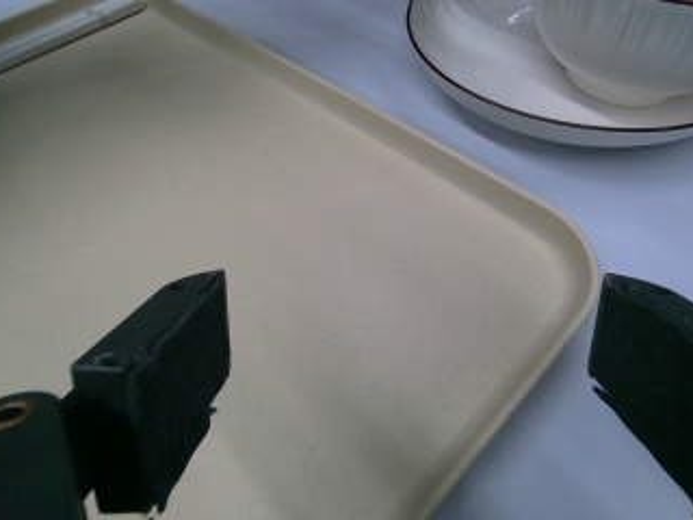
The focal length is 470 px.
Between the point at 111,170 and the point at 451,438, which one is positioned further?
the point at 111,170

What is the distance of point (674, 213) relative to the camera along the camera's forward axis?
19.5 centimetres

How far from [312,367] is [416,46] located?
0.160 m

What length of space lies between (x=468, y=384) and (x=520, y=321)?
32mm

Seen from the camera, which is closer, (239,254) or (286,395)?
(286,395)

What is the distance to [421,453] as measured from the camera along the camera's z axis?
0.479 feet

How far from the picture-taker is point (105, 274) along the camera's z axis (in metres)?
0.198

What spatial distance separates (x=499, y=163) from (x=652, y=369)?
6.13 inches

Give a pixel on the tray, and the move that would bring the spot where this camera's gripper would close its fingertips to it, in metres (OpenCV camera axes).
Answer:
(230, 250), offset (-0.061, -0.013, 0.087)

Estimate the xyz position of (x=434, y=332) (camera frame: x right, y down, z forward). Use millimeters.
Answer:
(32, 26, 170)

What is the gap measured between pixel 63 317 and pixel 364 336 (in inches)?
4.68

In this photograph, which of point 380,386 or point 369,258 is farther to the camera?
point 369,258

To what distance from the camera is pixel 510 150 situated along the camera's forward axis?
0.224 metres

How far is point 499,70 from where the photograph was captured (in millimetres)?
251

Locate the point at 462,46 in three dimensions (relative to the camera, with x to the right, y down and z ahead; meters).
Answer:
(0.066, -0.121, 0.264)

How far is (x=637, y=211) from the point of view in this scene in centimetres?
19.7

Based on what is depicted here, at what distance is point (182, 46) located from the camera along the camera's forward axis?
29.5 cm

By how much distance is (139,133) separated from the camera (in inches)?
9.84
